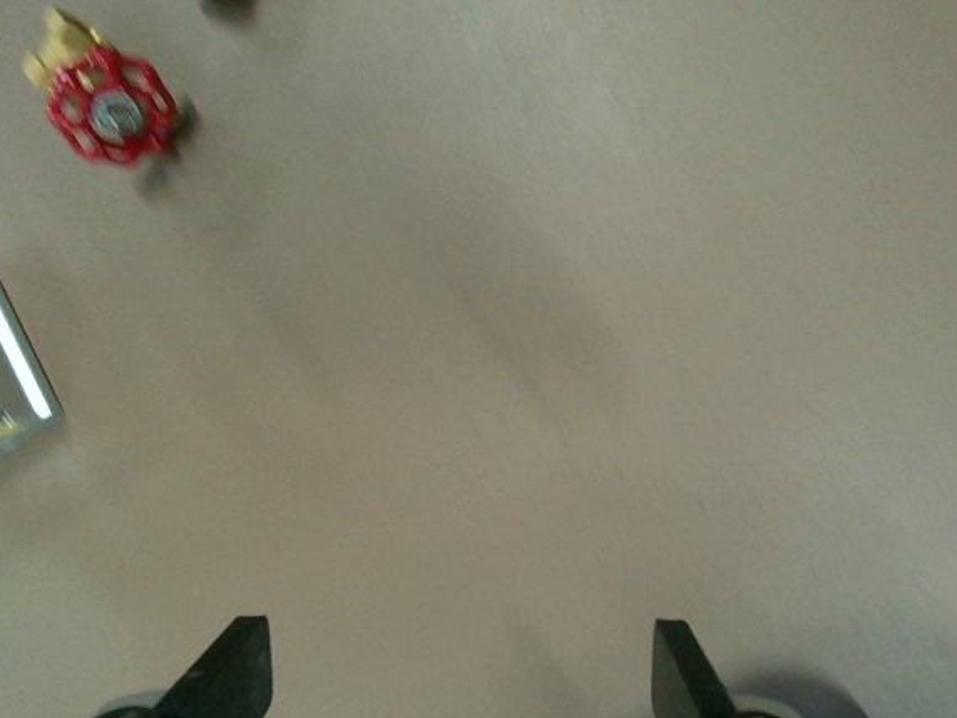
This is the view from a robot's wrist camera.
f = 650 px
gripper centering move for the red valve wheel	left: 0.16 meters / up: 0.18 meters
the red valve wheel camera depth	0.28 meters
